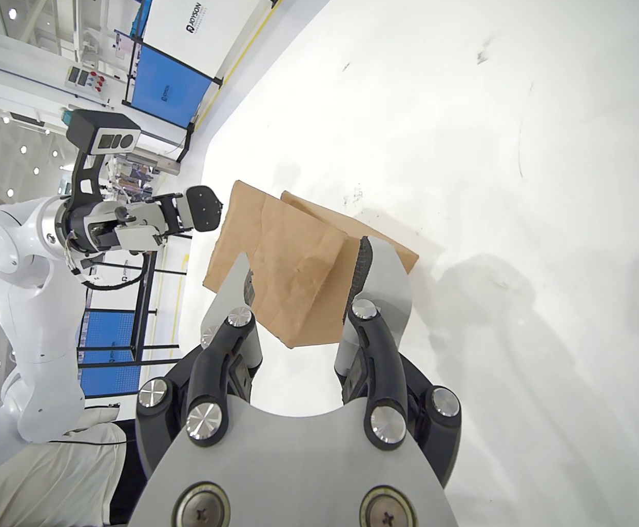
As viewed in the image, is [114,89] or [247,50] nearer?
[247,50]

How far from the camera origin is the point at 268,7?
2237 mm

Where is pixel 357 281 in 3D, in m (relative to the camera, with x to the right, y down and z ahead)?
(0.014, 0.007, 0.096)

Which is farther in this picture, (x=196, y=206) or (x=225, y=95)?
(x=225, y=95)

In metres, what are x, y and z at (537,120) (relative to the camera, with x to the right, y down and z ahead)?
(0.133, -0.087, 0.139)

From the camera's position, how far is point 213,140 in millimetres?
660

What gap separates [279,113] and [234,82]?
3.065 meters

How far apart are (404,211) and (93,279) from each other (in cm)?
34.0

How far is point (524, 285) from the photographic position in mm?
139

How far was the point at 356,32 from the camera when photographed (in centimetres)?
26.4

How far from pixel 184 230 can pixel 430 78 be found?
0.308 m

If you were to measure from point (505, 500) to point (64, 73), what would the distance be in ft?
15.341

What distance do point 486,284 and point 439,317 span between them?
0.039 meters

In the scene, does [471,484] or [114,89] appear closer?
[471,484]

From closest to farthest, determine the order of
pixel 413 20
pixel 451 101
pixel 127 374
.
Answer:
pixel 451 101 < pixel 413 20 < pixel 127 374

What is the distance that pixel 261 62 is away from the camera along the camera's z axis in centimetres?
212.8

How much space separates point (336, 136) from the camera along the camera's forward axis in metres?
0.275

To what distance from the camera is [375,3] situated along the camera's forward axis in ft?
0.808

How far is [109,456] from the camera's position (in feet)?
2.192

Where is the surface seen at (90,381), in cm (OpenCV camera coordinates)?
(-330.8, 171.1, 335.3)

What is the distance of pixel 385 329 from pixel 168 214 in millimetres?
306

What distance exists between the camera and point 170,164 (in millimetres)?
3868

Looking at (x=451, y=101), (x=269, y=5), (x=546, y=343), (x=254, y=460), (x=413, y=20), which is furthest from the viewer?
(x=269, y=5)
